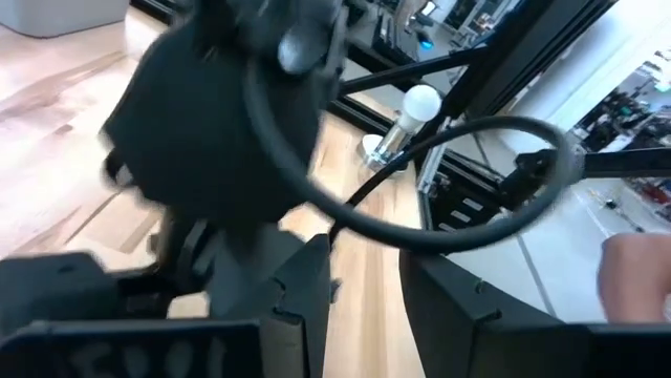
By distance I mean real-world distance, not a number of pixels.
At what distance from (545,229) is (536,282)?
916 millimetres

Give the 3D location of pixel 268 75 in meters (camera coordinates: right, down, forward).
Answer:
(-0.022, -0.037, 0.109)

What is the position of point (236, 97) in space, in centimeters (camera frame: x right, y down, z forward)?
(-3.1, -2.9, 10.4)

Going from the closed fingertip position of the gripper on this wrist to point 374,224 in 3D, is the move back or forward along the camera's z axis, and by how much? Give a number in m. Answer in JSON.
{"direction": "back", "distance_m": 0.018}

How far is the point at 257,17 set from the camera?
10.3 cm

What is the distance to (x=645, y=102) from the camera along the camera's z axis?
4131 millimetres

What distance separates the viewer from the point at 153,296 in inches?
6.69

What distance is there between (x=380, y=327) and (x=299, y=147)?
0.290 m

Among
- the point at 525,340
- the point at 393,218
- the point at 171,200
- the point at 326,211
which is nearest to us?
the point at 525,340

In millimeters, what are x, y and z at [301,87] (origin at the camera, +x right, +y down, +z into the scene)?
(-12, -35, 114)

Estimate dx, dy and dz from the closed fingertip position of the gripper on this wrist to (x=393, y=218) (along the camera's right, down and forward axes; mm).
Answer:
(72, 21, 395)

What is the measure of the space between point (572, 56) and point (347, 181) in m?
3.889

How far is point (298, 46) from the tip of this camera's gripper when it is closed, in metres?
0.071

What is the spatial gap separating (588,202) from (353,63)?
14.691ft

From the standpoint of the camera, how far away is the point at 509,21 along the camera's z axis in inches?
20.60

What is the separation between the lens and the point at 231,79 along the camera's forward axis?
0.339 feet

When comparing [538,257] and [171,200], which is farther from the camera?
[538,257]

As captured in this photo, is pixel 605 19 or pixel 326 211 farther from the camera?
pixel 605 19

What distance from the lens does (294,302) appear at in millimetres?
65

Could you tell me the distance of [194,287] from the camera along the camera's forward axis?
0.173 m

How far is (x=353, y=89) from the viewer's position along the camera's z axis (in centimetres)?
62.5

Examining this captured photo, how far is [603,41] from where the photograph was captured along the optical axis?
10.502 feet

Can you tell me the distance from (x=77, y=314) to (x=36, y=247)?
0.172m

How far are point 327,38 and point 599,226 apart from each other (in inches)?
181.63

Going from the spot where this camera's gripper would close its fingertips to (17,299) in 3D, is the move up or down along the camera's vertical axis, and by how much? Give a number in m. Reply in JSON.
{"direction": "down", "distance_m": 0.021}

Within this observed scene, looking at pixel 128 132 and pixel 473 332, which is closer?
pixel 473 332

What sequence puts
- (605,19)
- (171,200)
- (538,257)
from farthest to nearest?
(605,19)
(538,257)
(171,200)
